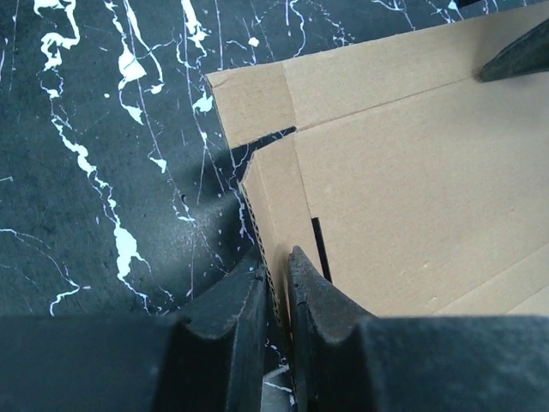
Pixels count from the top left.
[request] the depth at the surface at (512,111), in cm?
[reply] around 21.6 centimetres
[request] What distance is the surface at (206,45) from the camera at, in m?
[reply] around 0.239 metres
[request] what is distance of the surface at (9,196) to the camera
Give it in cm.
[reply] around 20.0 centimetres
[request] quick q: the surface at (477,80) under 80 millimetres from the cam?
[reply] no
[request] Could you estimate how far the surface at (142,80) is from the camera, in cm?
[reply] around 22.6 centimetres
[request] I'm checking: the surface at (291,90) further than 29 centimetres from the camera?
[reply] no
